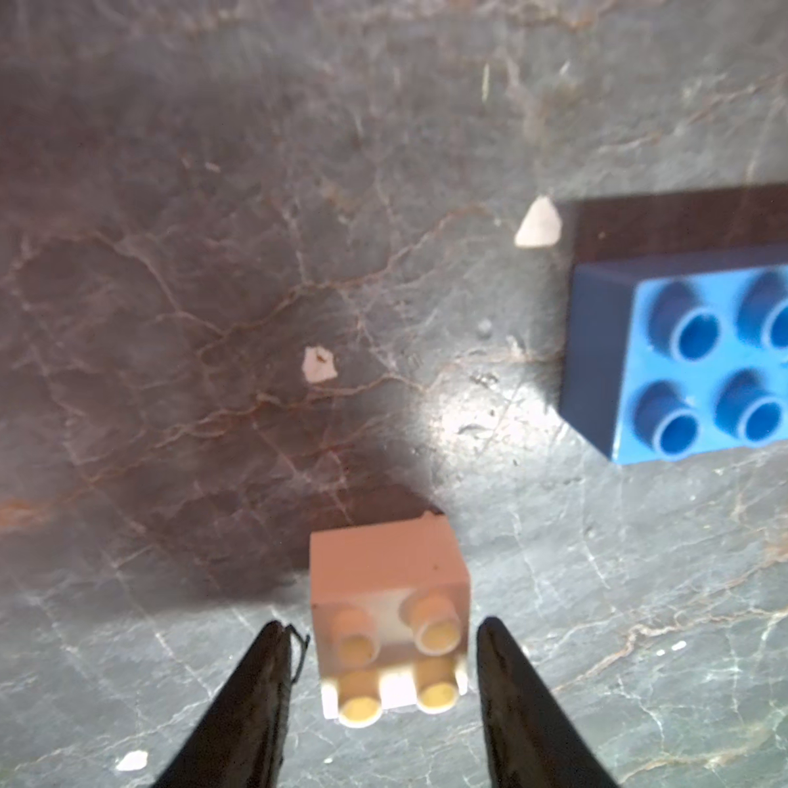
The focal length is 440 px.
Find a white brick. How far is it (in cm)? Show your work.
Location: (387, 601)
Edges: (313, 628), (470, 611)
Apparent span = √((470 − 313)² + (628 − 611)²) = 158 px
Real span ≈ 3.1 cm
Distance = focal length × real span / apparent span = 440 × 3.1 / 158 = 8.6 cm
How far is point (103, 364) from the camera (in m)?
0.081
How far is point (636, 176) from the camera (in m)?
0.082
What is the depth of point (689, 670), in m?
0.140
